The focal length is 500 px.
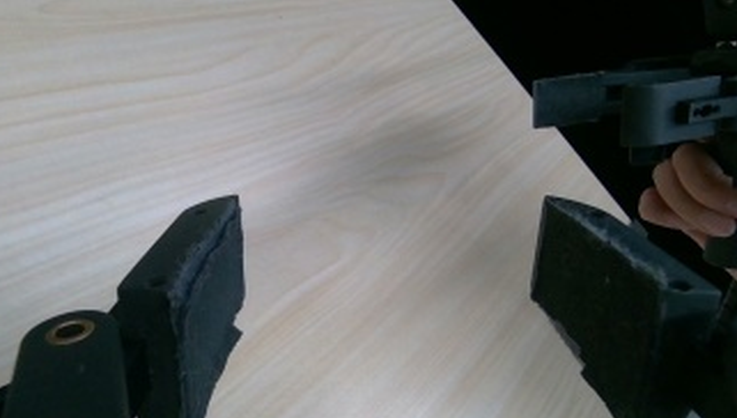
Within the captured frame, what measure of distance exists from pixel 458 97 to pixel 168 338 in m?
0.400

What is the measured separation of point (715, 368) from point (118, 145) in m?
0.239

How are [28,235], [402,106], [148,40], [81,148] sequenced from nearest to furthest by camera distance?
1. [28,235]
2. [81,148]
3. [148,40]
4. [402,106]

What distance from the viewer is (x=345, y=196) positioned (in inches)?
11.88

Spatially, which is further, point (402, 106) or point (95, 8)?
point (402, 106)

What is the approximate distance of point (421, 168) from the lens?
357 millimetres

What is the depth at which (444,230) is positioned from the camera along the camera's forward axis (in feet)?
1.109

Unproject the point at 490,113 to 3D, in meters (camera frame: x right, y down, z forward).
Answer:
(0.110, -0.086, 0.455)

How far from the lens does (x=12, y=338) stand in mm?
173

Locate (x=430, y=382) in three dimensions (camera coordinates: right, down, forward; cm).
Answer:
(3.3, 9.3, 27.0)

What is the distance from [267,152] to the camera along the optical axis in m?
0.283

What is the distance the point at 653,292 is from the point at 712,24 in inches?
10.14

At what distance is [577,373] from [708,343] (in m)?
0.305

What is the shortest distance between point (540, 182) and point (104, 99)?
352 mm

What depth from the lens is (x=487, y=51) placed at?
1.701 ft

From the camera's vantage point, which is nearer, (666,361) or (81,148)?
(666,361)

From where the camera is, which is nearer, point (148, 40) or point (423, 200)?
point (148, 40)

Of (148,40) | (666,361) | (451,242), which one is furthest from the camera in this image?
(451,242)

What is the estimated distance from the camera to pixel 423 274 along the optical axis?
1.006 feet

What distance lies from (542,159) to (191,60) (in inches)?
12.84

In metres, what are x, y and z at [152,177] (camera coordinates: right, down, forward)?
(-0.104, -0.015, 0.234)

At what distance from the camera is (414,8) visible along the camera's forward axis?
1.557ft

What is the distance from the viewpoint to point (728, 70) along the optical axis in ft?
0.799
